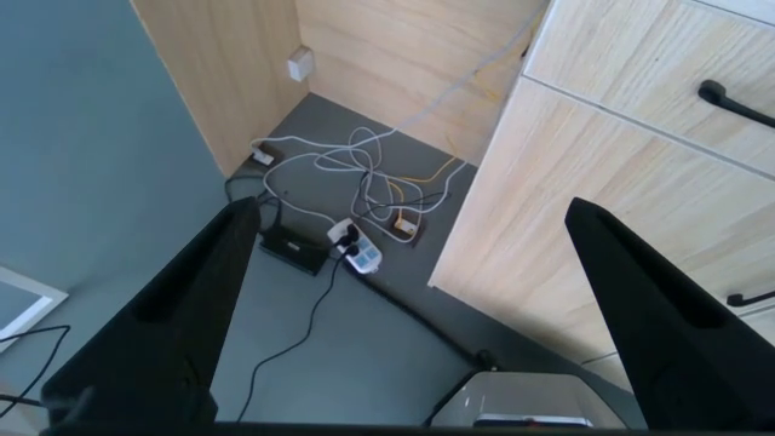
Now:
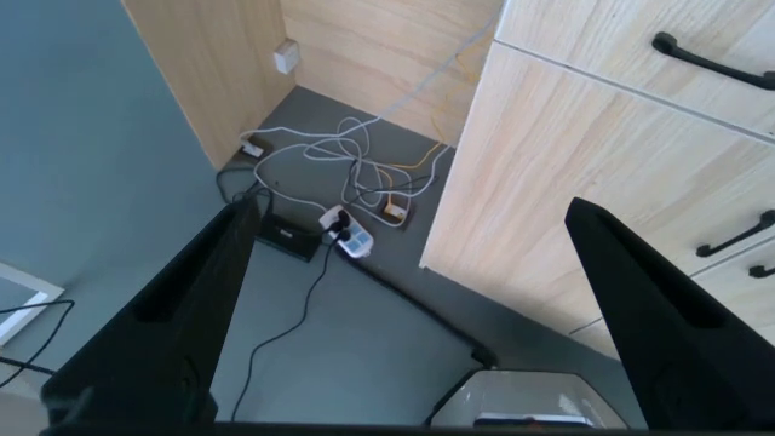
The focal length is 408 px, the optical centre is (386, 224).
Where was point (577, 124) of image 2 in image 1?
[606, 164]
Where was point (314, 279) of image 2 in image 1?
[320, 293]
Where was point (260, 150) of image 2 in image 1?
[271, 158]
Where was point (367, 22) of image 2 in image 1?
[385, 33]
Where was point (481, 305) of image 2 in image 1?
[490, 328]
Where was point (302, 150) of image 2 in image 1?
[312, 160]
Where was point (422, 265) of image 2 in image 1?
[430, 284]
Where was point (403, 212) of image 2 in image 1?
[414, 228]
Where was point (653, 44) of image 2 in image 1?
[698, 92]
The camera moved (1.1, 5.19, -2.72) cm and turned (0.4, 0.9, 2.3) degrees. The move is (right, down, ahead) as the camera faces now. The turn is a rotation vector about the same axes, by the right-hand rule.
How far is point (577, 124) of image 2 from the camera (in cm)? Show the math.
Same point in image 1: (606, 164)
Lens distortion: small
With the camera's turn undone = (606, 164) rotated by (-0.4, -0.9, -2.3) degrees = (595, 159)
Parallax in y = 159 − 124 = 35 px
Pixels from centre = 159 − 224 = -65 px
Depth = (focal length × move down − pixels from centre × move ahead) / parallax = (408 × 5.19 − (-65) × (-2.72)) / 35 = (2117.52 − 176.8) / 35 = 1940.72 / 35 = 55.4 cm
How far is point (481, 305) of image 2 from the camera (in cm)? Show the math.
Same point in image 1: (490, 328)
Lens distortion: small
With the camera's turn undone = (490, 328) rotated by (-0.4, -0.9, -2.3) degrees = (488, 326)
Parallax in y = 326 − 305 = 21 px
Pixels from centre = 326 − 224 = 102 px
Depth = (focal length × move down − pixels from centre × move ahead) / parallax = (408 × 5.19 − 102 × (-2.72)) / 21 = (2117.52 − (-277.44)) / 21 = 2394.96 / 21 = 114.0 cm
